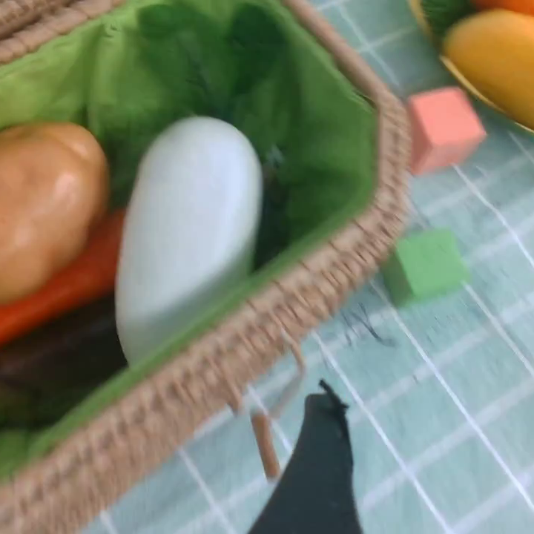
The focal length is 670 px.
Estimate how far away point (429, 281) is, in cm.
36.6
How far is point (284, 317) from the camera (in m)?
0.240
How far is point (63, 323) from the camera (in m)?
0.312
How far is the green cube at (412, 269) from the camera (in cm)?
36.9
